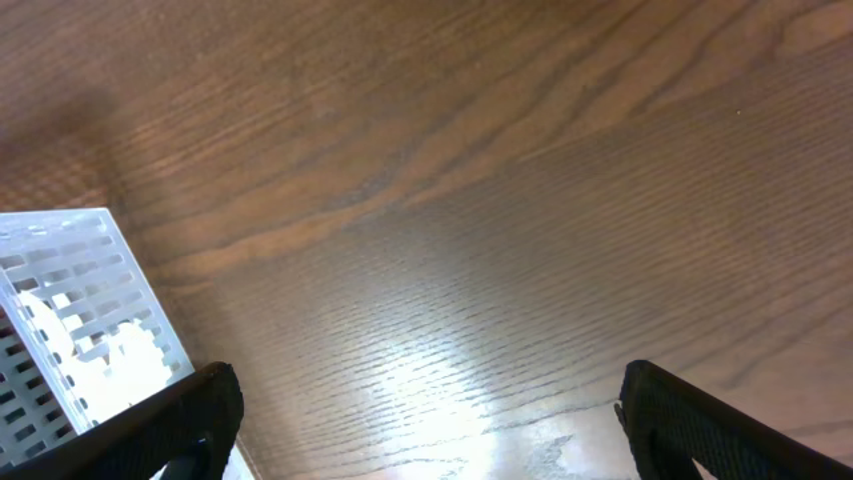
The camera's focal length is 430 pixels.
Measured left/right from the fingertips, the white basket located at (96, 344) sits 189 mm to the left.
From where the picture was taken, the white basket located at (96, 344) is about 247 mm away.
